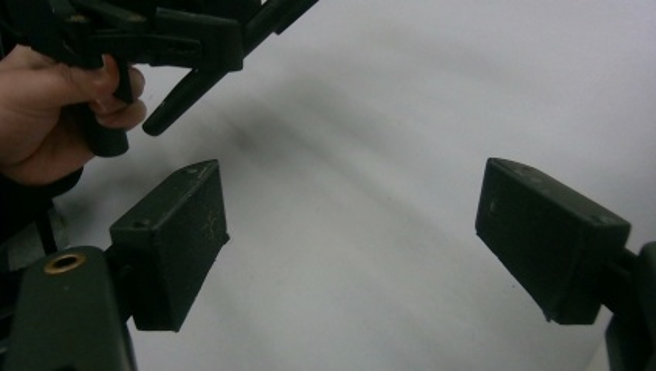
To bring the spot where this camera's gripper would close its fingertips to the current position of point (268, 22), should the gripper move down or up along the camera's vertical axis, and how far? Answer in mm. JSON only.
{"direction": "up", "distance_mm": 89}

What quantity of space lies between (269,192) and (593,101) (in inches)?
8.96

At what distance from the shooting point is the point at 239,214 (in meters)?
0.24

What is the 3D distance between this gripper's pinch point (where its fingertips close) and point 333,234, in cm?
10.5

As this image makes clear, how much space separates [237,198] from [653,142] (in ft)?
0.87

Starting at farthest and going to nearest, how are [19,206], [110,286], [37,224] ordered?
[37,224] → [19,206] → [110,286]

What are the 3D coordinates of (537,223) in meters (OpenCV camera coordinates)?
(0.049, 0.009, 0.078)

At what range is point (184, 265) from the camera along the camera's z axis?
77 millimetres

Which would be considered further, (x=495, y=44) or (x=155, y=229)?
(x=495, y=44)

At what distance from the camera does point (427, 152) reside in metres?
0.23

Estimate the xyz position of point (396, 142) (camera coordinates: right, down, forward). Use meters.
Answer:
(0.050, -0.031, 0.243)

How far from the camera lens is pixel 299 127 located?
0.28 metres

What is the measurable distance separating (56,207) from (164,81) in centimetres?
17.0

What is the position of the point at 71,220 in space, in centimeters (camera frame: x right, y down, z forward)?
(-22.1, 3.0, 28.8)

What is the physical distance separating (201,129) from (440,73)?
0.22 metres

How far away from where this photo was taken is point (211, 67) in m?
0.16

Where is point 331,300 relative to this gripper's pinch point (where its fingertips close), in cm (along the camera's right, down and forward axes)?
(-0.6, 5.9, 7.7)

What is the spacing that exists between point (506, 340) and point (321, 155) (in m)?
0.16

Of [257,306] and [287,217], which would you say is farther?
[287,217]

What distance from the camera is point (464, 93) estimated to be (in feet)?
0.83

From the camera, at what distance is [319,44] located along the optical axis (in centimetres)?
34.6

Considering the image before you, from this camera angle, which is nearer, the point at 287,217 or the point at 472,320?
the point at 472,320

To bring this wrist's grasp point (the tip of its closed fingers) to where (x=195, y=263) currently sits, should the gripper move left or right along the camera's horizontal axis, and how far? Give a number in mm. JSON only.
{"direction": "left", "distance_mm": 41}

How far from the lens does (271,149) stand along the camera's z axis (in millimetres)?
274

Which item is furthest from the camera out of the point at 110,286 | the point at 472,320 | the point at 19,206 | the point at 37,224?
the point at 37,224

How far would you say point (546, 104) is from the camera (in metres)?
0.23

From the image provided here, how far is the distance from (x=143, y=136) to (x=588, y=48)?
1.280 feet
